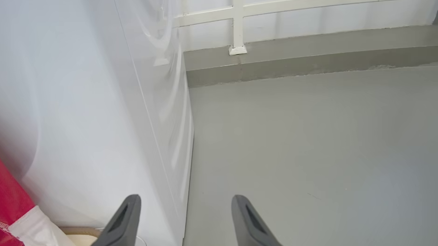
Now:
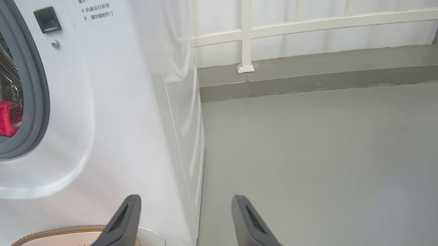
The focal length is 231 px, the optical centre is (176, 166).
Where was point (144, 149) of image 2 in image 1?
[106, 138]
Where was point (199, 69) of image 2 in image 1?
[186, 52]
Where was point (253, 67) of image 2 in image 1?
[246, 49]
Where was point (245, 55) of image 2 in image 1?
[237, 35]
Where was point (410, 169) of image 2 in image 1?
[415, 157]
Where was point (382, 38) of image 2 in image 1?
[381, 17]
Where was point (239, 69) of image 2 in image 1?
[231, 51]
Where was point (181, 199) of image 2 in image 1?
[159, 197]
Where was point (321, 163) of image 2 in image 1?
[318, 152]
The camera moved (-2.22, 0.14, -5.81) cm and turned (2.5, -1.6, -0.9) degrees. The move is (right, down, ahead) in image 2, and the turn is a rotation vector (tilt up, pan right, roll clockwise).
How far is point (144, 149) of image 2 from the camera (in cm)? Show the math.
In image 1: (106, 138)
Lens distortion: small
Without the rotation = (106, 138) rotated by (-2.5, 1.6, 0.9) degrees = (114, 147)
Shift in x = 114 - 144 = -30 px
Pixels from centre = 114 - 176 = -62 px
Depth = (focal length * move right - pixels from centre * move ahead) / shift = (231 * (-2.22) - (-62) * (-5.81)) / (-30) = (-512.82 - 360.22) / (-30) = -873.04 / (-30) = 29.1 cm
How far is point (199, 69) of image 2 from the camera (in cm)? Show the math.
In image 1: (186, 52)
Lens distortion: small
Without the rotation = (186, 52) rotated by (-2.5, 1.6, 0.9) degrees = (194, 64)
Shift in x = 194 - 199 = -5 px, too small to triangulate
Depth ~ 102.0 cm
